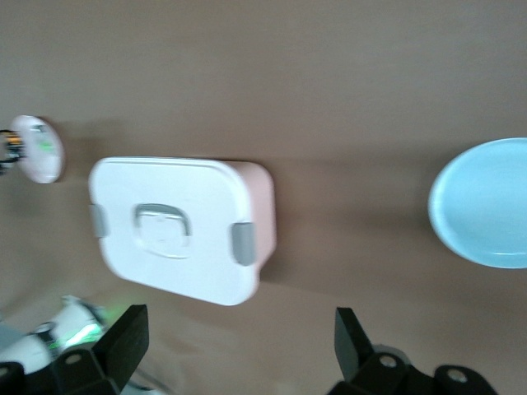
Tell me the sideways distance I'd have to cover to line up with the blue plate @ [485, 206]. Answer: Right: 32.6 centimeters.
please estimate depth for the blue plate @ [485, 206] Answer: Roughly 44.9 centimeters.
